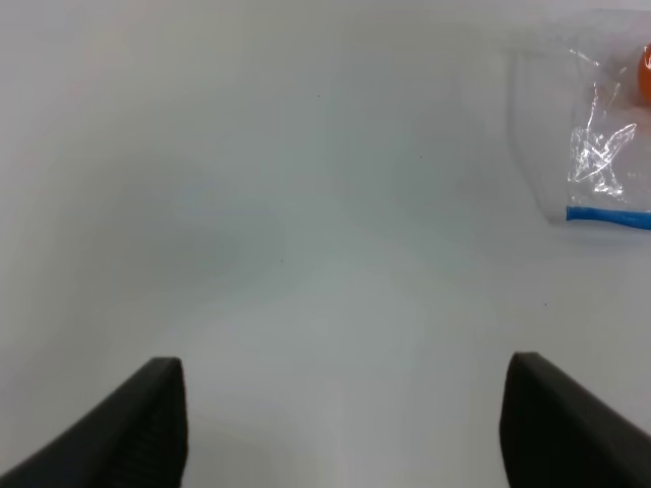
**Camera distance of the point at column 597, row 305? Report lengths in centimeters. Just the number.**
29.4

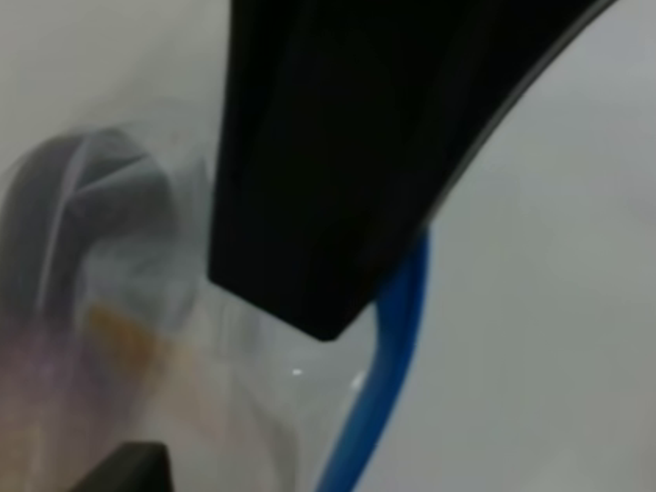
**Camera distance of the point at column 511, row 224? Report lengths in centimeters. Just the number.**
24.3

